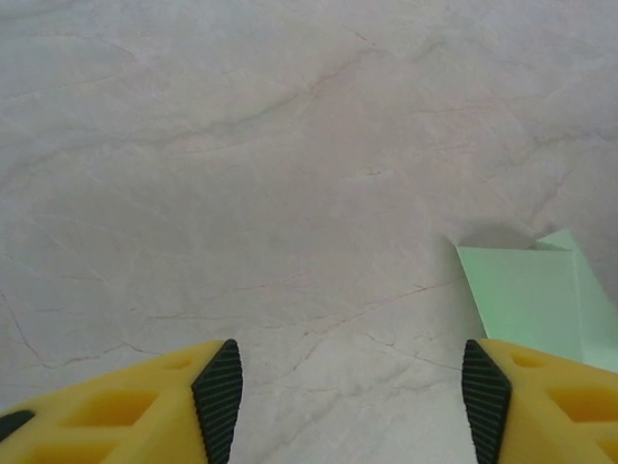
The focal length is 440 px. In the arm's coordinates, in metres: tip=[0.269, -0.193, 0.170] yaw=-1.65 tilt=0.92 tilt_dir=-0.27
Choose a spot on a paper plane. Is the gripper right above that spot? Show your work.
Paper plane: at (533, 302)
Spot straight below the gripper: (275, 388)
Gap right in the picture ≈ 0.158 m
Gap up in the picture ≈ 0.051 m
Picture right, in the arm's axes = (cos(yaw), sin(yaw)) = (cos(-1.65), sin(-1.65)) = (-0.079, -0.997)
Picture up, in the arm's axes = (-sin(yaw), cos(yaw)) = (0.997, -0.079)
Move = gap right × picture right + gap up × picture up = 0.158 × (-0.079, -0.997) + 0.051 × (0.997, -0.079) = (0.038, -0.162) m
New position = tip + move = (0.269, -0.193) + (0.038, -0.162) = (0.307, -0.355) m
Length of the move = √(0.038² + (-0.162)²) = 0.166 m
Lined up (within 0.02 m)? 0.166 ≥ 0.02, so no
